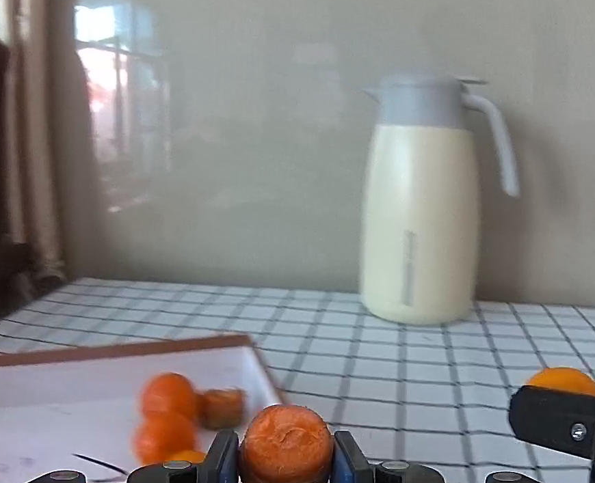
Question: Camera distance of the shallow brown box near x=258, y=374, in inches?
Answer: About 14.0 inches

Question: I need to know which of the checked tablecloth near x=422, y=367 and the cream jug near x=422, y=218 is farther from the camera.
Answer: The cream jug

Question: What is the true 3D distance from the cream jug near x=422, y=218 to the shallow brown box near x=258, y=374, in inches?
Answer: About 10.1 inches

